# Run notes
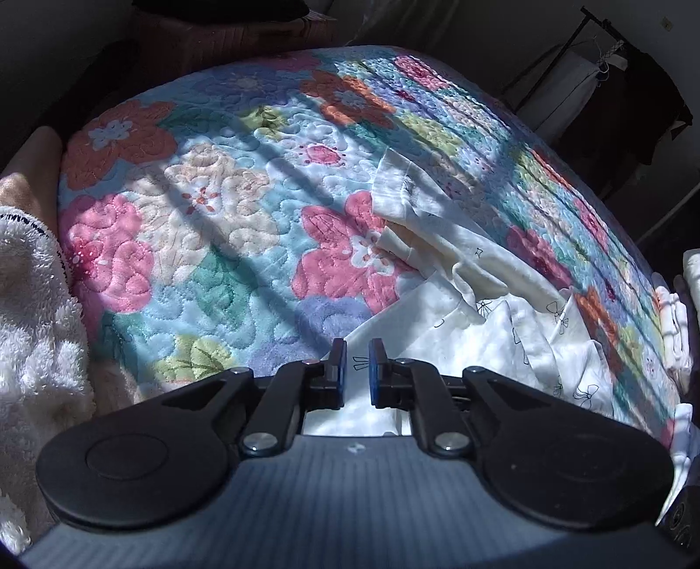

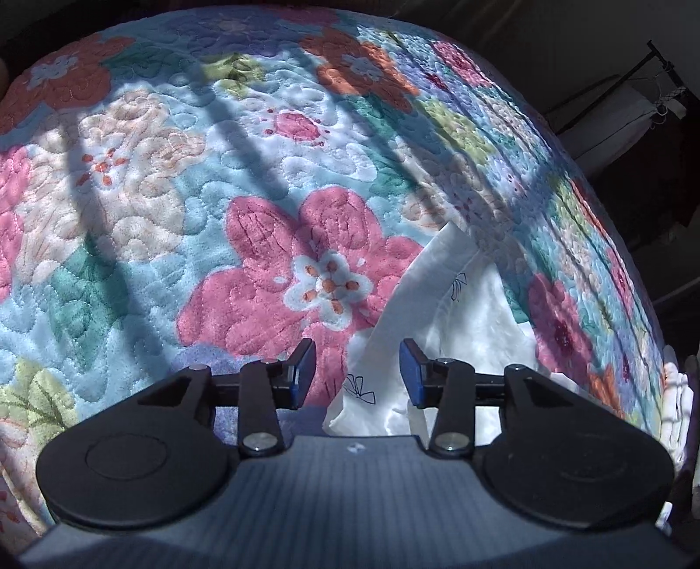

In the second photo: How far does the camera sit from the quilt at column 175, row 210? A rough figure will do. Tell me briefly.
About 0.18 m from the camera.
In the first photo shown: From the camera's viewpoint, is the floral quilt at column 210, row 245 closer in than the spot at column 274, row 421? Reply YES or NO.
NO
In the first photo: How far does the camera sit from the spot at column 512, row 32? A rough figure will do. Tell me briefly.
Estimated at 0.93 m.
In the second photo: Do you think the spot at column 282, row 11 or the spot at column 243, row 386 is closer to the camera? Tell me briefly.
The spot at column 243, row 386 is closest.
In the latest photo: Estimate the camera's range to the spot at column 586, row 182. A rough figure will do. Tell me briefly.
That's 0.68 m.
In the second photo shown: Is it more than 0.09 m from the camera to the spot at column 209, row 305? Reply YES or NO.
YES
